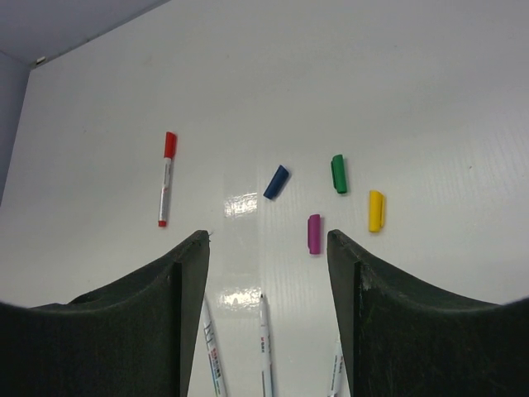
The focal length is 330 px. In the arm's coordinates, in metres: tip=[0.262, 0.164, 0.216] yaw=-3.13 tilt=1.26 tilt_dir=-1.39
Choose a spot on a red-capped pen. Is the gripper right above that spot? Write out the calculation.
Red-capped pen: at (166, 178)
Spot straight below the gripper: (360, 277)
Error right in the picture ≈ -0.257 m
Error up in the picture ≈ 0.149 m
Picture right, in the arm's axes = (cos(yaw), sin(yaw)) = (cos(-3.13), sin(-3.13)) = (-1.000, -0.012)
Picture up, in the arm's axes = (-sin(yaw), cos(yaw)) = (0.012, -1.000)
Move = error right × picture right + error up × picture up = -0.257 × (-1.000, -0.012) + 0.149 × (0.012, -1.000) = (0.259, -0.146) m
New position = tip + move = (0.262, 0.164) + (0.259, -0.146) = (0.521, 0.018) m
Length of the move = √(0.259² + (-0.146)²) = 0.297 m
Lined up (within 0.02 m)? 0.297 ≥ 0.02, so no
